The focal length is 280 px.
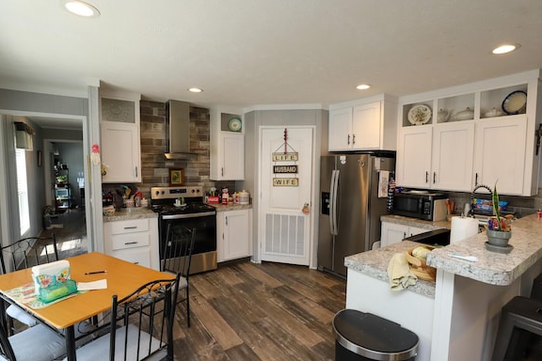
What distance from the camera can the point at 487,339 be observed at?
1573 mm

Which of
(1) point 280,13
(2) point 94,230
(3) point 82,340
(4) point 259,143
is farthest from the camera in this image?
(4) point 259,143

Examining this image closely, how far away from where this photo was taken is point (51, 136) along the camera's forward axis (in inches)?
244

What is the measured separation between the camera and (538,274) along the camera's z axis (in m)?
2.28

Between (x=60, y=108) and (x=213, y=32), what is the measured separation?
2510mm

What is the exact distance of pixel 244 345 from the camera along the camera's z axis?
7.41ft

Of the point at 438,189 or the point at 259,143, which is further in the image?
the point at 259,143

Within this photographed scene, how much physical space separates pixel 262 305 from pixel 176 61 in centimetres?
244

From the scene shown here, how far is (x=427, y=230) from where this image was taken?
2.94m

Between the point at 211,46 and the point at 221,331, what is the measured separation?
2.33 metres

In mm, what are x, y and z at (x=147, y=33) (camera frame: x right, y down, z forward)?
(-812, -968, 1919)

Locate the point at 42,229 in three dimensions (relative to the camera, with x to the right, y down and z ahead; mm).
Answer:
(-4776, 1043, 6086)

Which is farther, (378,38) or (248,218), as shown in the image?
(248,218)

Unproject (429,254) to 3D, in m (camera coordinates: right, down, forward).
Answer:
(0.70, 0.33, 1.21)

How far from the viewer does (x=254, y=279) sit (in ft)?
11.7

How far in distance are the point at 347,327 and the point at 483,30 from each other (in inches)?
77.2

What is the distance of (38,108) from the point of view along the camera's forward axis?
3248mm

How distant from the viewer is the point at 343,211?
352 cm

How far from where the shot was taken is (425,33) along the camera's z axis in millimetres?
1805

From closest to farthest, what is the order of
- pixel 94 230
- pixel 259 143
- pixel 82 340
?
pixel 82 340 < pixel 94 230 < pixel 259 143

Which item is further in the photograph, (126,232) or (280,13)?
(126,232)

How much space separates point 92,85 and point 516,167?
424cm

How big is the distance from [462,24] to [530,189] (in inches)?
72.4
